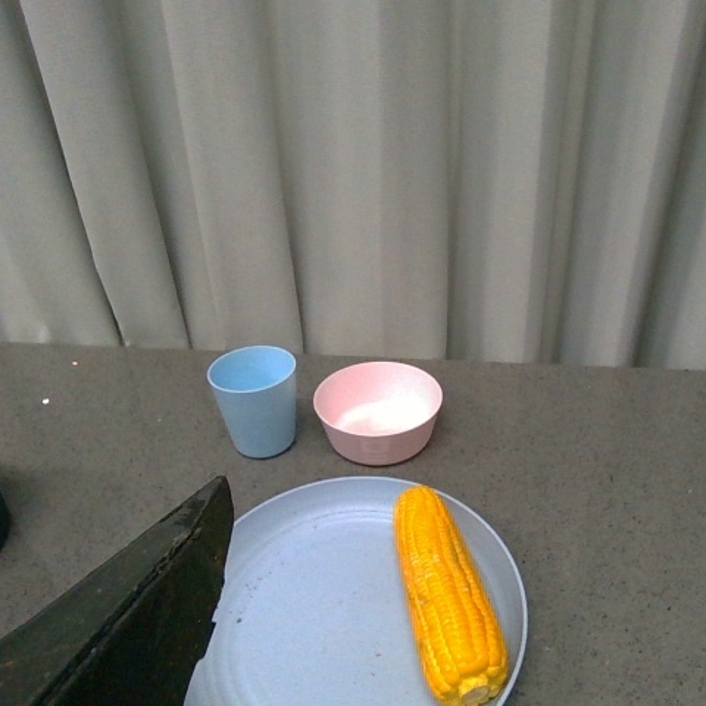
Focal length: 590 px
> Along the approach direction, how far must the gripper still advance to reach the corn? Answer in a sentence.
The approach depth from the fingertips to the corn is about 13.4cm.
